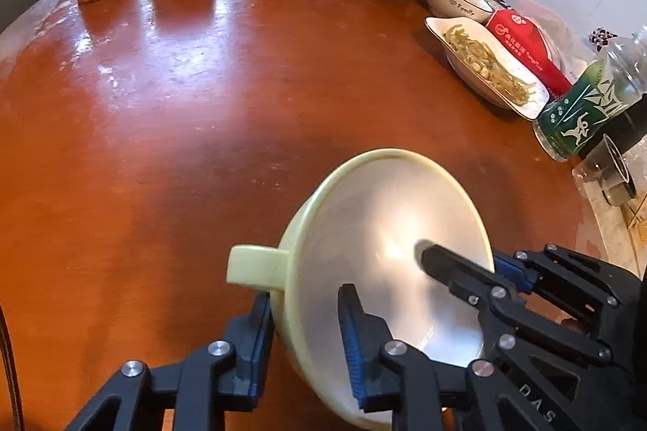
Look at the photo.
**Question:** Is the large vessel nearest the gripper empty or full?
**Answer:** Empty

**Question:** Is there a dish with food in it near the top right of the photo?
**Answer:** Yes, a white dish holding food is near the top right.

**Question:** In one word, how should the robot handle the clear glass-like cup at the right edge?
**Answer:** Gently

**Question:** From where this photo was taken, how far away is the side handle at (255, 268)?
**Answer:** 8.7 cm, roughly.

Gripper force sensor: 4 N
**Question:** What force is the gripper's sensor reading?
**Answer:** The gripper's force sensor reads 4 N.

**Question:** How wide must the gripper open to fit around the side handle at (255, 268)?
**Answer:** Somewhere near 1.3 cm.

